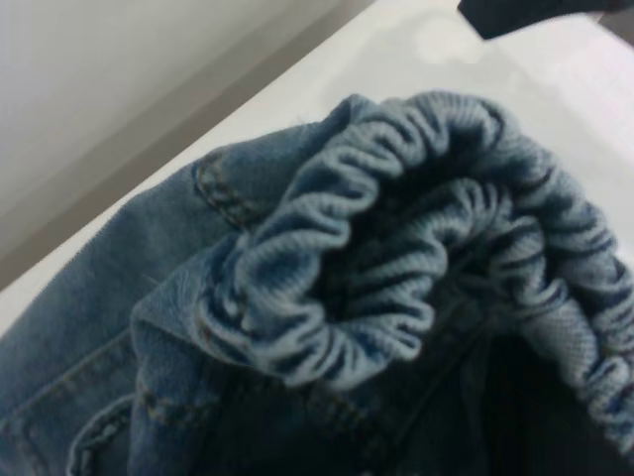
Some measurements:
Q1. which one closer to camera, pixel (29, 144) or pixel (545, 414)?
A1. Closer: pixel (545, 414)

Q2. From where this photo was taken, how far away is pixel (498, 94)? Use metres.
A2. The camera is 0.459 meters from pixel (498, 94).

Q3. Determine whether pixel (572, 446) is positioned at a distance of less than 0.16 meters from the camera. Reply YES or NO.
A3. YES

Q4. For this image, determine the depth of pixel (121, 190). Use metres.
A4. Pixel (121, 190) sits about 0.466 meters away.

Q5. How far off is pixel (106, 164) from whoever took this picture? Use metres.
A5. That's 0.442 meters.

